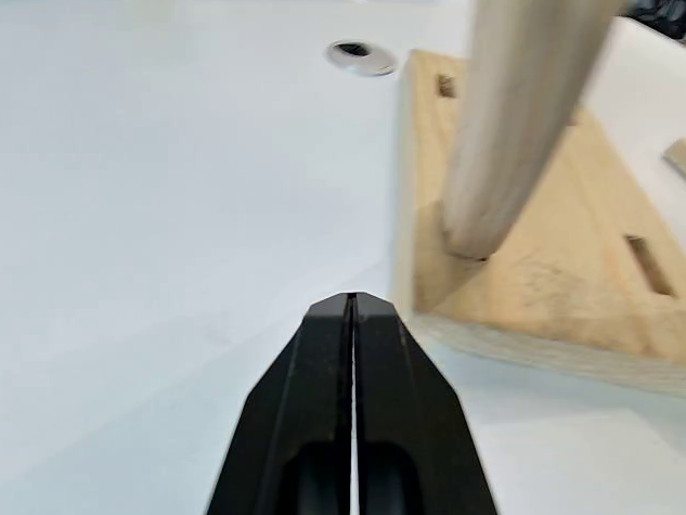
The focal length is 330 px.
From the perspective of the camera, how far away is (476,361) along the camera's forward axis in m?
0.127

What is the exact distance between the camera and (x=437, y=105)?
210mm

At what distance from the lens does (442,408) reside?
5.8 cm

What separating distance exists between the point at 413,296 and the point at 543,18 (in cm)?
7.8

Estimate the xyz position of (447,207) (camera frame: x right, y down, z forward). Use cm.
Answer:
(4.1, -1.9, 12.9)

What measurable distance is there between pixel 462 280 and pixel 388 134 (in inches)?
5.74

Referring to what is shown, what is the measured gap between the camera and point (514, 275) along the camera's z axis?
127 millimetres

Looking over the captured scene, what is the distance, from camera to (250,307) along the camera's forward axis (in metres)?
0.132

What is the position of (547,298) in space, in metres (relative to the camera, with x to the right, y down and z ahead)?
(0.080, 0.016, 0.126)

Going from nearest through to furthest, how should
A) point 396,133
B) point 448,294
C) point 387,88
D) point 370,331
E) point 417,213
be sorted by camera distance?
1. point 370,331
2. point 448,294
3. point 417,213
4. point 396,133
5. point 387,88

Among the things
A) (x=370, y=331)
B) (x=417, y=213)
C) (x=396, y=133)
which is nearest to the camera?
(x=370, y=331)

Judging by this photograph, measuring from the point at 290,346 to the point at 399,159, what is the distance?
171 millimetres

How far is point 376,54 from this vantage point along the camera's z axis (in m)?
0.318

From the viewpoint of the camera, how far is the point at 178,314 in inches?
4.95

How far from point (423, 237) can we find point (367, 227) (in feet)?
0.136

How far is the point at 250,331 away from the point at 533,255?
0.379 feet

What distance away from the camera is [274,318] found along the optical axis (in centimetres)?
13.0

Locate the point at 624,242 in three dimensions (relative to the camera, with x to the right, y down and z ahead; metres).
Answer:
(0.125, -0.007, 0.144)

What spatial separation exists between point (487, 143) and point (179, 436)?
127mm

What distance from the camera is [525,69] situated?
0.266 feet

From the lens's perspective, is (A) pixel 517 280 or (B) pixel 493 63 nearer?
(B) pixel 493 63

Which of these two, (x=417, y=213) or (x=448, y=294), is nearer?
(x=448, y=294)

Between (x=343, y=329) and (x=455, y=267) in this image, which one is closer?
(x=343, y=329)
